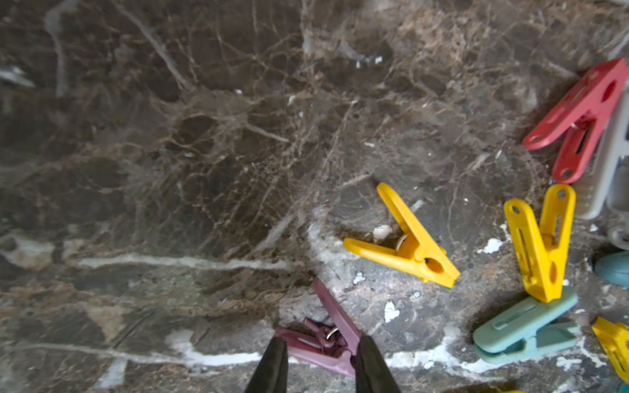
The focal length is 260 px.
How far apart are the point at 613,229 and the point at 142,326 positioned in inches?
9.60

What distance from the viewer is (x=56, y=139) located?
9.4 centimetres

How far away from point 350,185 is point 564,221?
0.358 feet

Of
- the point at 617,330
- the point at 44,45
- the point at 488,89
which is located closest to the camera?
the point at 44,45

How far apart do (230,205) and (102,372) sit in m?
0.08

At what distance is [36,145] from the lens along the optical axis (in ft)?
0.31

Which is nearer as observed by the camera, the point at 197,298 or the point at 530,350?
the point at 197,298

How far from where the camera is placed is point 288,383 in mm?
124

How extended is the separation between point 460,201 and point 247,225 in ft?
0.33

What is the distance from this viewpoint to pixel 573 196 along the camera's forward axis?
12.5 cm

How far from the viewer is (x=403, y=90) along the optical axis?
0.375ft

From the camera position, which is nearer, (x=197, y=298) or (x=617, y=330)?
(x=197, y=298)

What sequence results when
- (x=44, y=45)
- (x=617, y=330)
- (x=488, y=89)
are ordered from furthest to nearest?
(x=617, y=330) → (x=488, y=89) → (x=44, y=45)

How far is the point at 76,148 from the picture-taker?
9.6 cm

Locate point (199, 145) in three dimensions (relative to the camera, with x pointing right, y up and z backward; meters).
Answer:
(-0.044, 0.018, -0.103)

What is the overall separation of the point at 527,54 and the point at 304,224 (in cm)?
12.8

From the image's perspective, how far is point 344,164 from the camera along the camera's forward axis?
0.11 m

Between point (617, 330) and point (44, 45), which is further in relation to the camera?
point (617, 330)

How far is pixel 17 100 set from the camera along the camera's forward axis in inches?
3.58

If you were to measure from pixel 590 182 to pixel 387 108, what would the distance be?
0.11 meters

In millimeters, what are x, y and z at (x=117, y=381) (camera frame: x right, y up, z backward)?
(-82, -72, -110)

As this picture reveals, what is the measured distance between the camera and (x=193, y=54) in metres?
0.10

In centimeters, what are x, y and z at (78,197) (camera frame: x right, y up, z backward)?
(-8.6, 0.0, -9.8)
